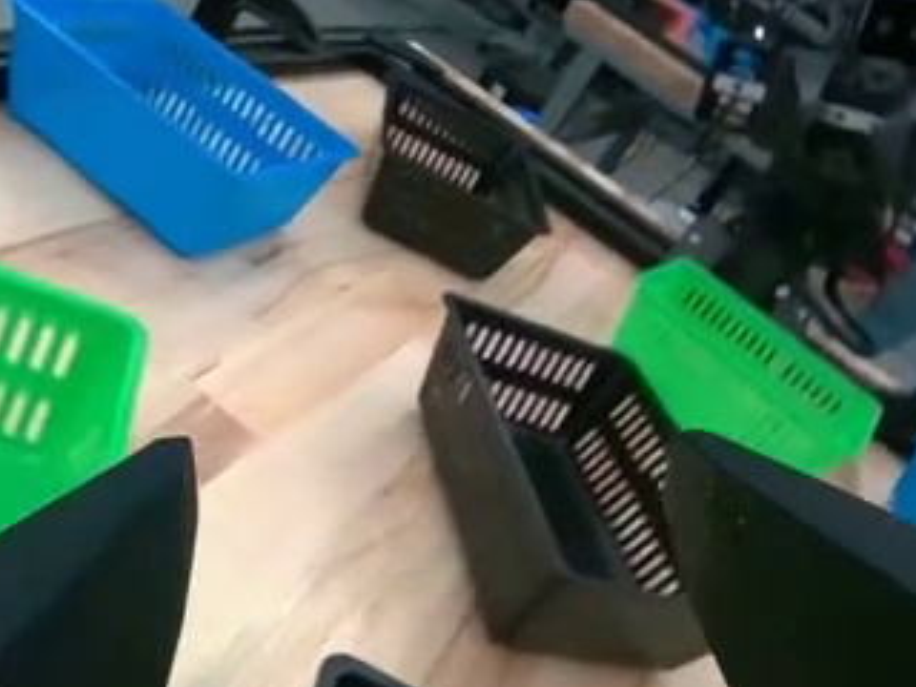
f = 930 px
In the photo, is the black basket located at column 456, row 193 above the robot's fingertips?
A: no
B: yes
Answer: B
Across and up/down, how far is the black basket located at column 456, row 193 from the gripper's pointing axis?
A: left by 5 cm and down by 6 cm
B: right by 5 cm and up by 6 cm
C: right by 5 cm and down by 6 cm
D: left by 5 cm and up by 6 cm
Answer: C
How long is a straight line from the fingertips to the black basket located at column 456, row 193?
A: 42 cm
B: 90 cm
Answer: A
